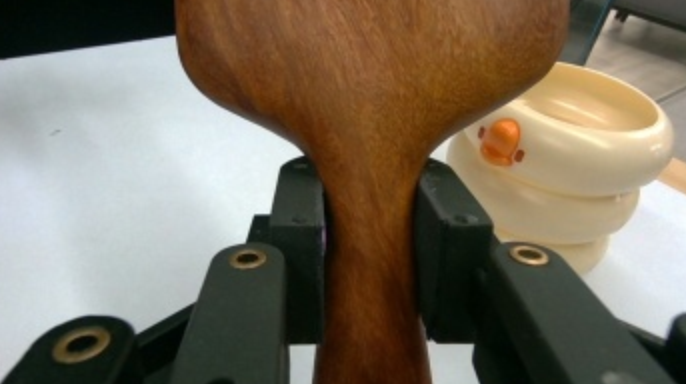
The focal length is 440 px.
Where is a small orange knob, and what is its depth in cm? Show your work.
Pixel: (501, 137)
Edge pixels: (500, 121), (500, 165)
Apparent size = 165 - 121 = 44 px
Actual size ≈ 2.1 cm
Depth = focal length × actual size / apparent size = 440 × 2.1 / 44 = 21.0 cm
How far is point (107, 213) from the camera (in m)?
0.266
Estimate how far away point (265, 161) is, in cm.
32.2
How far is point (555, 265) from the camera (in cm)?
6.9
